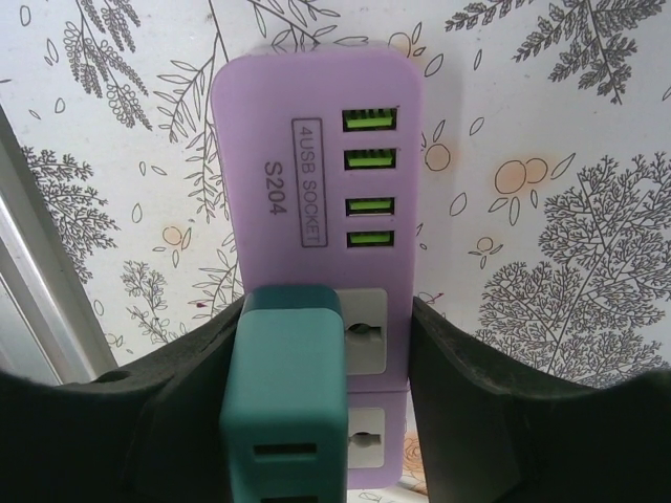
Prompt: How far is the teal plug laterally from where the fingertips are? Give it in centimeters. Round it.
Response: 1 left

